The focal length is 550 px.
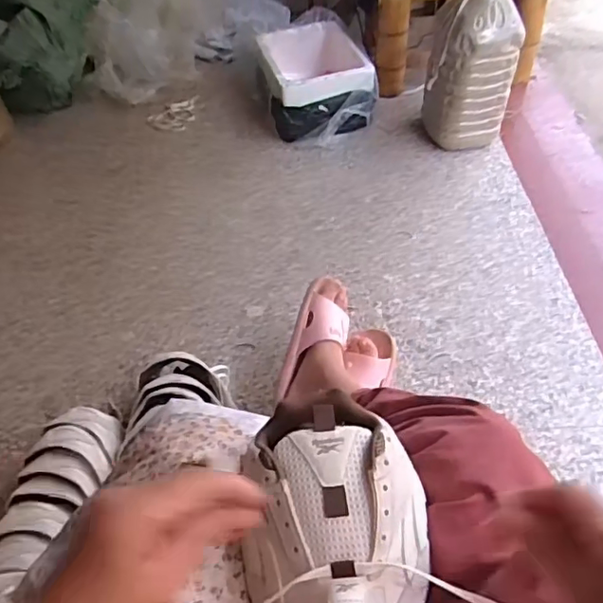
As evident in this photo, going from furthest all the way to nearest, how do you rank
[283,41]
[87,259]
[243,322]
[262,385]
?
[283,41] → [87,259] → [243,322] → [262,385]

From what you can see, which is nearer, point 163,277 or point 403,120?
point 163,277

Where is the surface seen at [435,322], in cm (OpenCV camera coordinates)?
(25.3, 4.0, 103.0)

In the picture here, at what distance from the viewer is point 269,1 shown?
5.895 ft

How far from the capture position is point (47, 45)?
1457 millimetres

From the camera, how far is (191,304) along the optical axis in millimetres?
1098

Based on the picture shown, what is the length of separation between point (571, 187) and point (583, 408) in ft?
2.07

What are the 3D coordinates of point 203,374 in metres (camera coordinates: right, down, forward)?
(-0.163, 0.121, 0.909)

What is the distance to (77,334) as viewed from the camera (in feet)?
3.46

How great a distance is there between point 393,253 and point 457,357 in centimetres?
28.1

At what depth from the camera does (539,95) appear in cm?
158.0

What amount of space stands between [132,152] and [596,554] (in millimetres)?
1433

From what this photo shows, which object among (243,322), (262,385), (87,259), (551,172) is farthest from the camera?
(551,172)

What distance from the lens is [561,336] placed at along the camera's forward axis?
0.99 m

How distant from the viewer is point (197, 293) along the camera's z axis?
1.12 m

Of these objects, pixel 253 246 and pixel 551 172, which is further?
pixel 551 172

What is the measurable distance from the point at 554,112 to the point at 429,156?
16.47 inches

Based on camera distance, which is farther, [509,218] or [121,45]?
[121,45]

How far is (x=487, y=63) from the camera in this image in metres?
1.22

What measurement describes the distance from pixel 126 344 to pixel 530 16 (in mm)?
1337

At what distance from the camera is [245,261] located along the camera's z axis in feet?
3.85

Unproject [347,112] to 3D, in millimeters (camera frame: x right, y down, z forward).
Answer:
(119, -491, 1421)

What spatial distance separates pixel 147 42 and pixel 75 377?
1.21 meters
